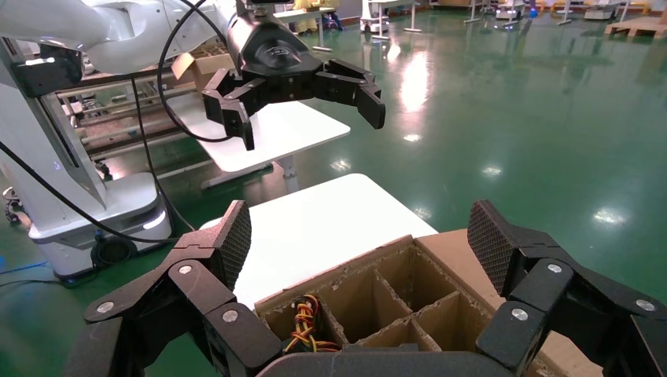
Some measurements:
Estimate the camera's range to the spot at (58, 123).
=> 151.5 cm from the camera.
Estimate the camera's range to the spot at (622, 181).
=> 216.9 cm from the camera.
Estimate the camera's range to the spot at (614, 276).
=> 155.5 cm from the camera.
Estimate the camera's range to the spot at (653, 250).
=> 166.9 cm from the camera.
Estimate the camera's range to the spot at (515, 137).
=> 273.2 cm from the camera.
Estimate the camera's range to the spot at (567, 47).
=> 504.0 cm from the camera.
